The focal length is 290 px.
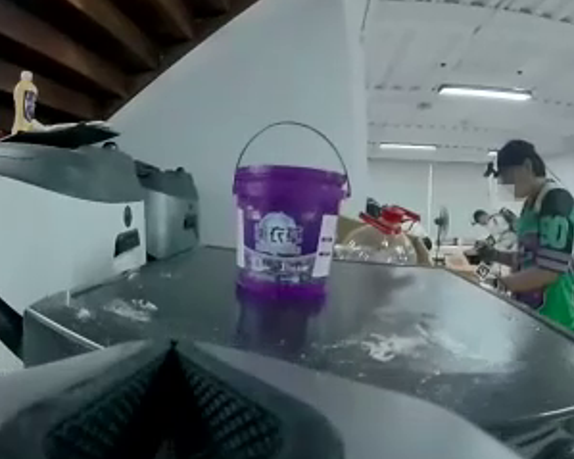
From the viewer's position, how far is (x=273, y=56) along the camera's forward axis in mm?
1526

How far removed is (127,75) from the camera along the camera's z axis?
1476mm

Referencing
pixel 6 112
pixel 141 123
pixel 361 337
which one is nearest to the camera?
pixel 361 337

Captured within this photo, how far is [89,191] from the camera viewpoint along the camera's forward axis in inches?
18.08

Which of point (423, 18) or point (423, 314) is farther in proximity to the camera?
point (423, 18)

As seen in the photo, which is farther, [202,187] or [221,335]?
[202,187]

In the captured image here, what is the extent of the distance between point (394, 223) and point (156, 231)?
32.45 inches

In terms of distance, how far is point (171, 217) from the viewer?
1.136 m

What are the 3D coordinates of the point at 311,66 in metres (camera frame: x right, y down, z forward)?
(0.187, -0.904, 1.557)

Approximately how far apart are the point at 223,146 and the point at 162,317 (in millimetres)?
1437

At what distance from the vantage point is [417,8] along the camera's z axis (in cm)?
207.8

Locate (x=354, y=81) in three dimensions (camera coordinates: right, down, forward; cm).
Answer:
(41.6, -80.7, 159.0)

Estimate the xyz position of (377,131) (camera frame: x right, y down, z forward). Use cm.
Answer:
(168.3, -170.2, 530.3)

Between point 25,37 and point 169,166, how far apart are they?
1029mm

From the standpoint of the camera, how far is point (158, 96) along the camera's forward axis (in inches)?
60.22

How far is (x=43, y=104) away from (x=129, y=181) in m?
1.112

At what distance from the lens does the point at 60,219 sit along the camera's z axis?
40.4 cm

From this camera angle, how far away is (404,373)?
0.756 ft

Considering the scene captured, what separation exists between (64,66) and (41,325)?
4.742ft

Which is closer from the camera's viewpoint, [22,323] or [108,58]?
[22,323]

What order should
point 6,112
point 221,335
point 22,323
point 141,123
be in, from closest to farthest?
1. point 221,335
2. point 22,323
3. point 6,112
4. point 141,123

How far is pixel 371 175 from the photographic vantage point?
5.971 meters

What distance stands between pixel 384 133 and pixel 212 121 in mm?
4443
